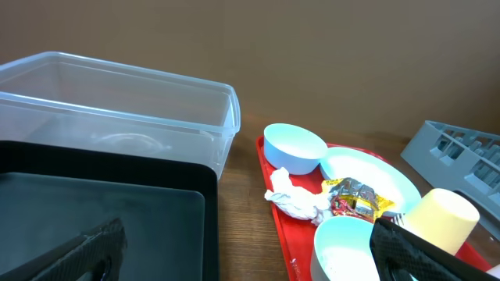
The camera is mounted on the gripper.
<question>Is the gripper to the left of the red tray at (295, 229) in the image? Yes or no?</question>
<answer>Yes</answer>
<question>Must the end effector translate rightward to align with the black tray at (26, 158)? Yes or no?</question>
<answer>No</answer>
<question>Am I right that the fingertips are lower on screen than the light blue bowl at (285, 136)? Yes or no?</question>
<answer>Yes</answer>
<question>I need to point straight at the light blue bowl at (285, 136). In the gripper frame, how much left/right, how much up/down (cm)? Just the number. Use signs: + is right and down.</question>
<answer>6.5, 13.1</answer>
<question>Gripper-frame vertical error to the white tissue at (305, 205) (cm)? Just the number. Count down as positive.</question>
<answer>14.9</answer>
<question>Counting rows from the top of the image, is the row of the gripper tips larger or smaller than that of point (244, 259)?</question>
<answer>Smaller</answer>
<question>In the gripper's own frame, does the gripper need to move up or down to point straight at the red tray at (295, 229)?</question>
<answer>down</answer>
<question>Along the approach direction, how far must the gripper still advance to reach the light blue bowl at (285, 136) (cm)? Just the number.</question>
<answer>36.2</answer>
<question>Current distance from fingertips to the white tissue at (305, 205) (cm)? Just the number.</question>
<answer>25.1</answer>
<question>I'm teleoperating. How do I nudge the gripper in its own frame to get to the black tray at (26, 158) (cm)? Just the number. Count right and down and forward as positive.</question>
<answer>-26.6, 7.8, 18.8</answer>
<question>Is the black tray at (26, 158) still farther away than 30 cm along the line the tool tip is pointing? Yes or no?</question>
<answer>No</answer>
